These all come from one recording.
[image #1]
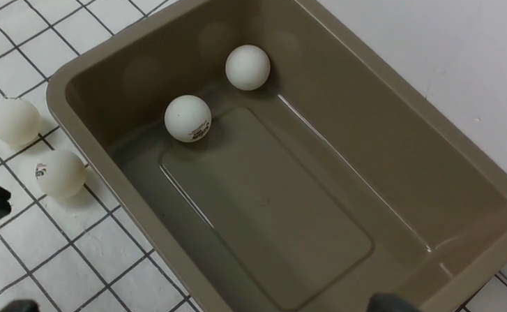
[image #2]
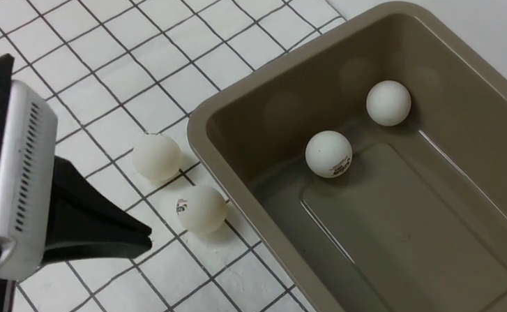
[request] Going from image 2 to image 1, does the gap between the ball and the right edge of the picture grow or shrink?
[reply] grow
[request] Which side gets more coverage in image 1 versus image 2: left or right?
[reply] right
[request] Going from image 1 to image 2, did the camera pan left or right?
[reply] left
